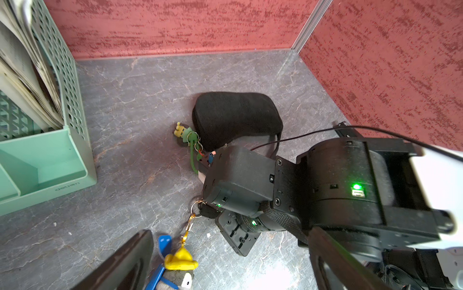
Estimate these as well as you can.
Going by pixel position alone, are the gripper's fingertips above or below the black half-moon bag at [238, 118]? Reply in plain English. The gripper's fingertips appear below the black half-moon bag at [238, 118] in the shot.
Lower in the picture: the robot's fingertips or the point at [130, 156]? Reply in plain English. In the picture, the robot's fingertips appear lower than the point at [130, 156].
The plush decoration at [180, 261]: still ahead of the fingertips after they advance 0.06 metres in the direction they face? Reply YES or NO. YES
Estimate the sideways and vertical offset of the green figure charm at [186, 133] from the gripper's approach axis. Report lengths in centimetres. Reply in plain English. To line the gripper up with the green figure charm at [186, 133] in its own frame, it should move 10 centimetres left and 7 centimetres down.
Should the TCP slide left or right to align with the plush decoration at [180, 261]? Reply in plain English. Relative to my fingers, the plush decoration at [180, 261] is on my left.
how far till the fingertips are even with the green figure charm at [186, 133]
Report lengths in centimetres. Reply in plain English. Projected onto the approach axis, the distance from the fingertips to the green figure charm at [186, 133] comes to 30 centimetres.
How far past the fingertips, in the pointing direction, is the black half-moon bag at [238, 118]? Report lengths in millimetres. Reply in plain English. The fingertips would draw even with the black half-moon bag at [238, 118] after a forward move of 380 millimetres.
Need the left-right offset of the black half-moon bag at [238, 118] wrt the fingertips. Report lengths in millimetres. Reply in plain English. To line the gripper up with the black half-moon bag at [238, 118], it needs to move 25 millimetres right.
